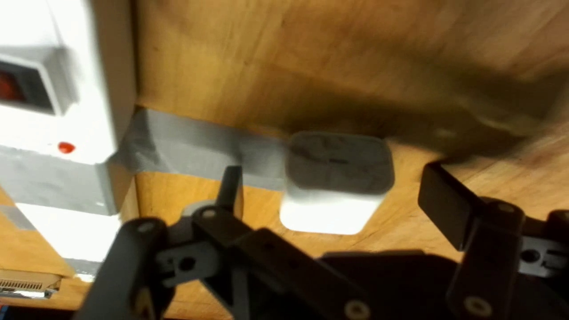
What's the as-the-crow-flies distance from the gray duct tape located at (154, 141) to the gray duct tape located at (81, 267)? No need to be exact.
6 inches
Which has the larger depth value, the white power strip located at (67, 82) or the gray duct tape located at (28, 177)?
the gray duct tape
